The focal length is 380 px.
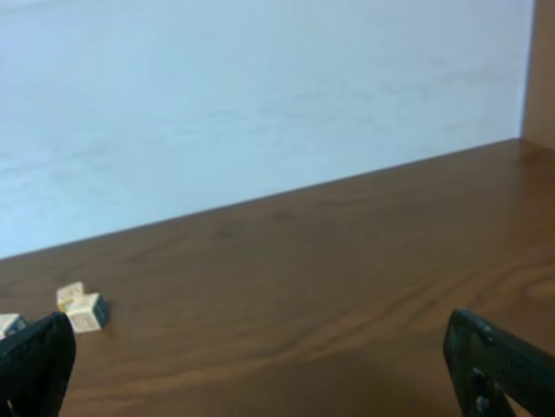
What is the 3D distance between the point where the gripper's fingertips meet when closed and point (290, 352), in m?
0.272

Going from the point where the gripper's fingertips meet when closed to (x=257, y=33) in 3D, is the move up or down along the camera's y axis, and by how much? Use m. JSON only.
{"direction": "up", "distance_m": 0.278}

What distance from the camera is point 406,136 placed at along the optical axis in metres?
0.647

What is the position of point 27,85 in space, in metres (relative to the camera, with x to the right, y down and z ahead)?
(-0.340, -0.167, 0.482)

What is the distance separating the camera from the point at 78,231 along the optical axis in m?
0.585

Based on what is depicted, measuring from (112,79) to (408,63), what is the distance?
442 millimetres

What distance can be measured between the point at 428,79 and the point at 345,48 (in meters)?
0.154

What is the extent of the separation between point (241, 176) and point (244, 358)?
322mm

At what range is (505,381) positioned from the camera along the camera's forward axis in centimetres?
7.7

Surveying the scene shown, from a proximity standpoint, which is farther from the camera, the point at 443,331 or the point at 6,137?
the point at 6,137

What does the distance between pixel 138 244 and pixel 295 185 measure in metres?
0.271

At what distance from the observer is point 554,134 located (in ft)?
2.078

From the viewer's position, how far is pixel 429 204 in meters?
0.544

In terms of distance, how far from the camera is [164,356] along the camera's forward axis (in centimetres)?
36.3

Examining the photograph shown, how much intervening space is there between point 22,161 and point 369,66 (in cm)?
53.7

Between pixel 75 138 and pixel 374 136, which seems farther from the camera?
pixel 374 136

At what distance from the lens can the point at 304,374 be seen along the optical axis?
32.4 centimetres

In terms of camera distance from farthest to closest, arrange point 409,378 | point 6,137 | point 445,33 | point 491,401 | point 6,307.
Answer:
point 445,33 > point 6,137 > point 6,307 > point 409,378 > point 491,401

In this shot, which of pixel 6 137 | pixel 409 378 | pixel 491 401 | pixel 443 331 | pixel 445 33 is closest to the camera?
pixel 491 401

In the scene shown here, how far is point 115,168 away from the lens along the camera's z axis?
55.4cm

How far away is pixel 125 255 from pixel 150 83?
0.250 meters

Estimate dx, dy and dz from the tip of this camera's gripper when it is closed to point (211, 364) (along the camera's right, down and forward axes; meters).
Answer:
(-0.056, 0.111, 0.252)

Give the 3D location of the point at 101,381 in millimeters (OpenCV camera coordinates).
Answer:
(-168, 165, 345)

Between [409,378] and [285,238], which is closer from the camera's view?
[409,378]

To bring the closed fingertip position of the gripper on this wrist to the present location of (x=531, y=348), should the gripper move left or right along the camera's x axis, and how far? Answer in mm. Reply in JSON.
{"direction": "right", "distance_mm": 56}

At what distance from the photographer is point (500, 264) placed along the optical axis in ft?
1.355

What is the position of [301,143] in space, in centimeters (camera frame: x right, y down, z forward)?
(3.7, -10.5, 60.4)
